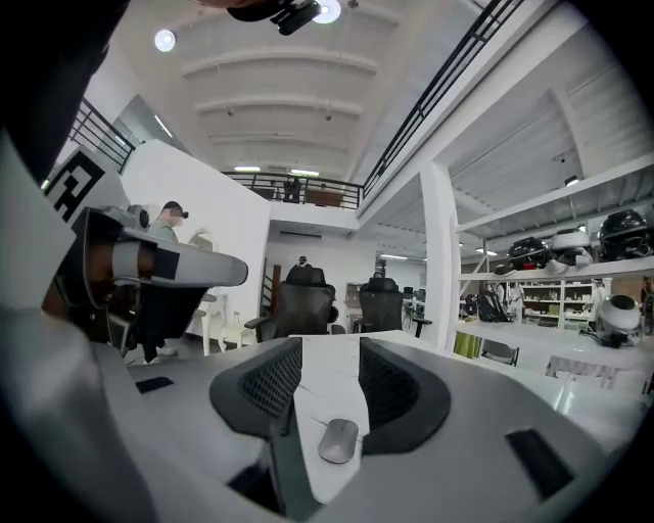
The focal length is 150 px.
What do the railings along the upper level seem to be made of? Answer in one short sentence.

The railings seem to be made of metal.

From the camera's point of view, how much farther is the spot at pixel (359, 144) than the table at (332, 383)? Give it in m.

3.61 m.

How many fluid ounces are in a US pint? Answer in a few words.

16 US fluid ounces

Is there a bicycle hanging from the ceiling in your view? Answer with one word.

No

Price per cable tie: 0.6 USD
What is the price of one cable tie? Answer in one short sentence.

One cable tie costs 0.6 USD.

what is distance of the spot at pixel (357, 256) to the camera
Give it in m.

4.74 m.

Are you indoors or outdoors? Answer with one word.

Indoors

